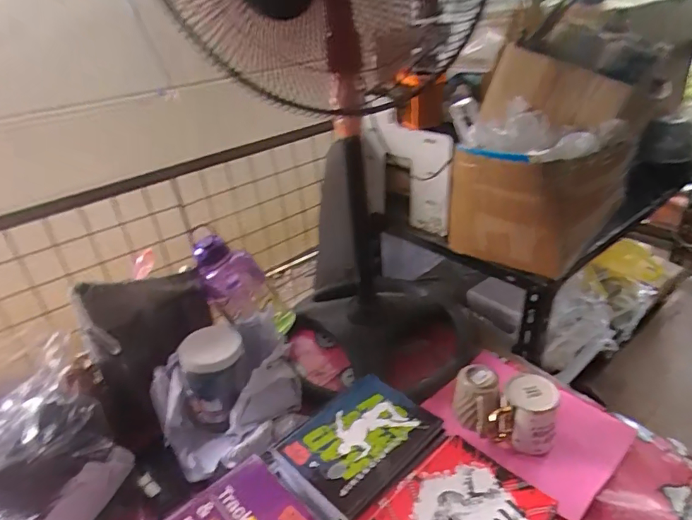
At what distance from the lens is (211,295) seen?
902 millimetres

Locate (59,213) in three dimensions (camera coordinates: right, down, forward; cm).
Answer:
(-45.5, -7.5, 74.1)

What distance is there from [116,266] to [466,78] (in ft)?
2.893

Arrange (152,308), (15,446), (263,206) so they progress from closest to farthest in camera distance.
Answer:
(15,446)
(152,308)
(263,206)

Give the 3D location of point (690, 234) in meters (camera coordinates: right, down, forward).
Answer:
(1.030, -0.075, 1.394)

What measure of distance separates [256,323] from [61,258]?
0.335 m

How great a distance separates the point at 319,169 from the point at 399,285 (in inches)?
12.87

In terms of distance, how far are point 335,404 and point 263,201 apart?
0.475 m

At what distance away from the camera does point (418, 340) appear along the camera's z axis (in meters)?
0.931

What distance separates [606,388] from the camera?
1.100 metres

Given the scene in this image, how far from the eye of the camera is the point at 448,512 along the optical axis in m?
0.550

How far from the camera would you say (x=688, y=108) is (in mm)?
1218

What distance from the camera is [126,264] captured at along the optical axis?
2.699ft

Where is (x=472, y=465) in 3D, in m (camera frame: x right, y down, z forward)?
(0.163, 0.264, 0.600)

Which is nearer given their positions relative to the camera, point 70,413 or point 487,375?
point 70,413

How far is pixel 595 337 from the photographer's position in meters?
0.976

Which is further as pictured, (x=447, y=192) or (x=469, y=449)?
(x=447, y=192)

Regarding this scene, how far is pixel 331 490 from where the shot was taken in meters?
0.588

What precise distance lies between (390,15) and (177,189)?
0.526 meters

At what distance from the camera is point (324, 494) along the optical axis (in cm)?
58.5

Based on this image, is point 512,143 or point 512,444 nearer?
point 512,444

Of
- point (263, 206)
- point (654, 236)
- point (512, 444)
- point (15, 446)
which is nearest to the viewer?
point (15, 446)

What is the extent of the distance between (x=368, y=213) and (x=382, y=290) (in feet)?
0.617
